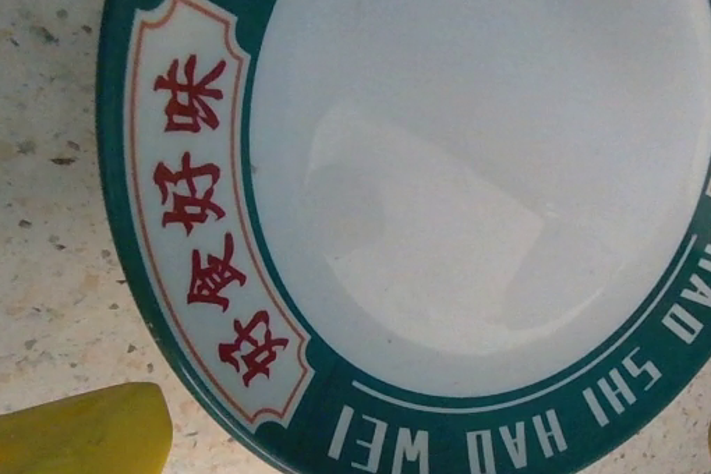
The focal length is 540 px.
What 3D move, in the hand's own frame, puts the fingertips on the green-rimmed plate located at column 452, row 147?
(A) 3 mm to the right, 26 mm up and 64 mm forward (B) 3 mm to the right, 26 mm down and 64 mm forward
A

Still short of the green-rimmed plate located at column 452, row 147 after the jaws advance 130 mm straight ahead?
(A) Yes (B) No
B

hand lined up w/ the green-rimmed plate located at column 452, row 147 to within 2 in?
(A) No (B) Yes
B

